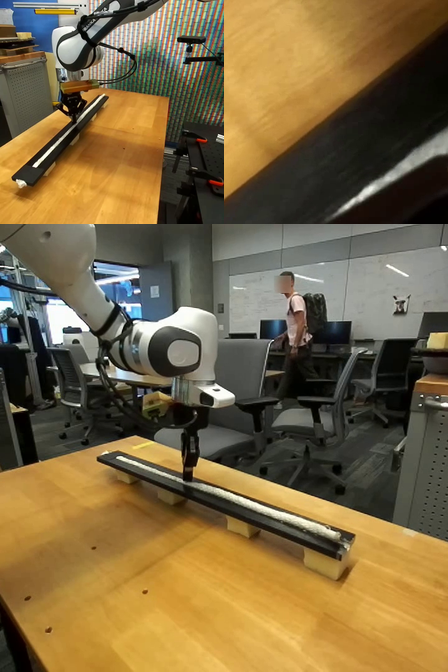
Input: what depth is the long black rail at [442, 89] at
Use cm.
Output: 16.8
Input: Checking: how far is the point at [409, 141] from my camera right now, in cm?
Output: 17.6
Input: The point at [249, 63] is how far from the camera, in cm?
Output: 23.6
